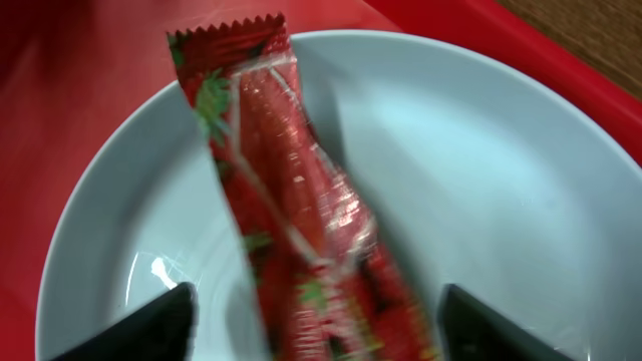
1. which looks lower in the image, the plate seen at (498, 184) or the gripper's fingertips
The gripper's fingertips are lower in the image.
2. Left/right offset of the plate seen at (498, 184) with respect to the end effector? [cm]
5 centimeters to the right, more or less.
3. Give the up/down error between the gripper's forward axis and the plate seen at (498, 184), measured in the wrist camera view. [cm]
Shift 3 centimeters up to line up.
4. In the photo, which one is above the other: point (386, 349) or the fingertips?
In the photo, the fingertips are above point (386, 349).
